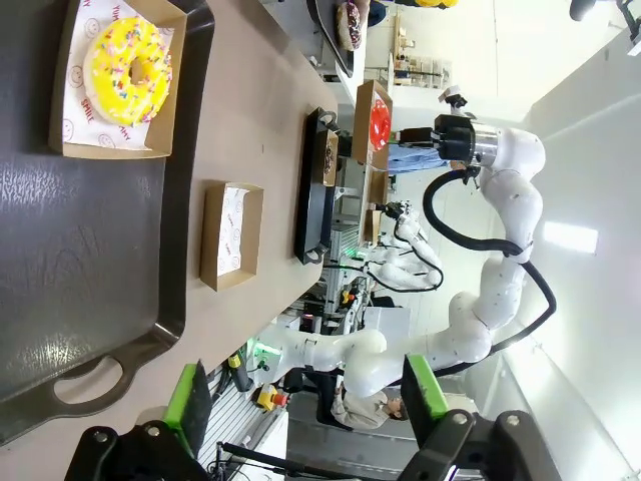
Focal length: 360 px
Is the point at x=603, y=220 or is the point at x=314, y=166 the farther one from the camera? The point at x=603, y=220.
how far away is the point at x=483, y=21 from the camera in this shot
A rough figure will do. 3.7 m.
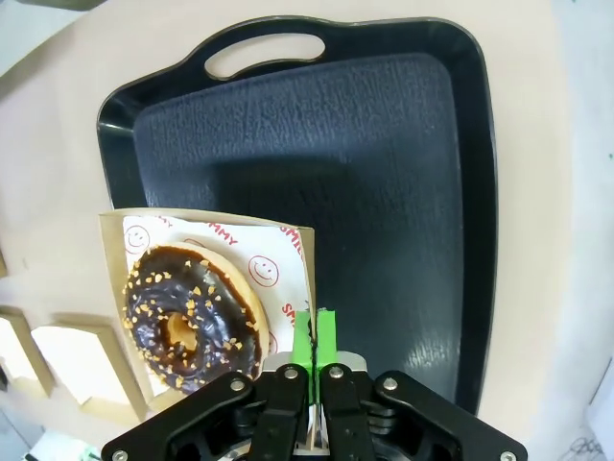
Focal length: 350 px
Is the point at x=242, y=123 or is the point at x=152, y=303 the farther one from the camera? The point at x=242, y=123.
how far away is the point at x=49, y=321 from the camera in this shot
A rough figure will do. 0.4 m.
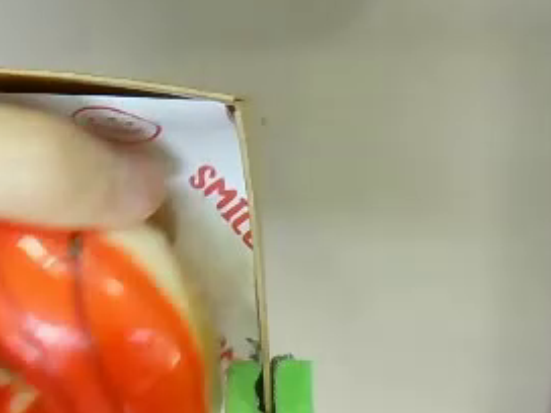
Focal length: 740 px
Is the point at x=507, y=114 or is the point at x=329, y=266 the farther one from the camera? The point at x=329, y=266.
how far away is the point at x=479, y=130 from the camera in this shot
A rough figure will do. 0.3 m.
